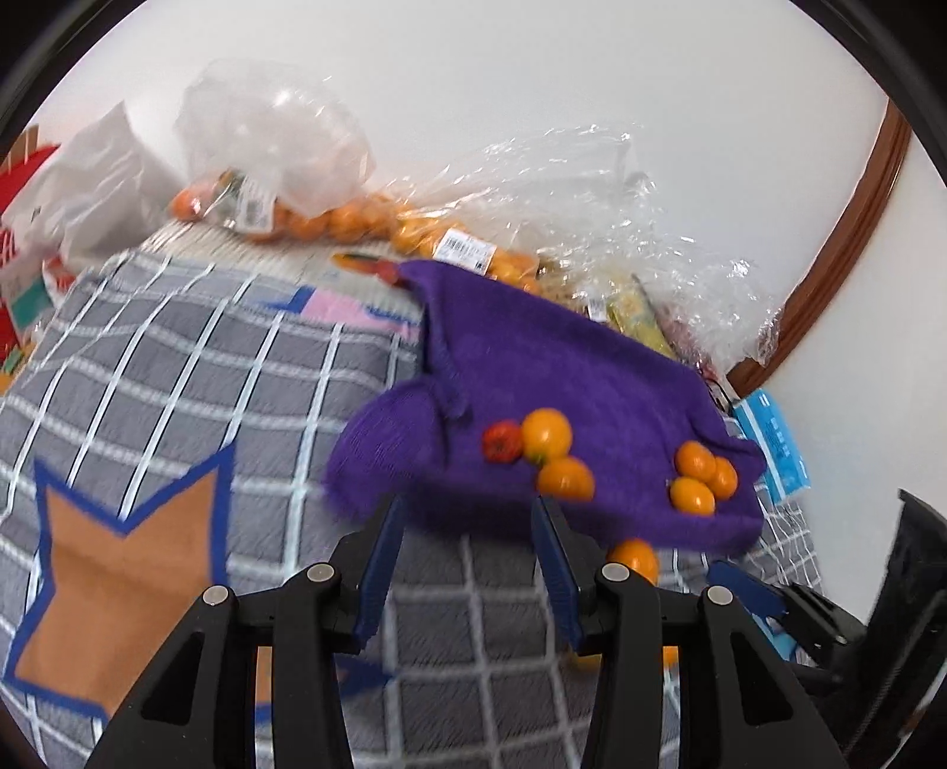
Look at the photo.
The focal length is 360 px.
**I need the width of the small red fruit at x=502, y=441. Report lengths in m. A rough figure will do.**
0.02 metres.

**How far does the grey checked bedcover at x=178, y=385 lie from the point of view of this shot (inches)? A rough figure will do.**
6 inches.

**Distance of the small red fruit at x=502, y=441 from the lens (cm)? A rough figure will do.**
20 centimetres.

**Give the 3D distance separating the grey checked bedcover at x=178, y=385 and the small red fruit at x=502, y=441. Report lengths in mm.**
188 millimetres.

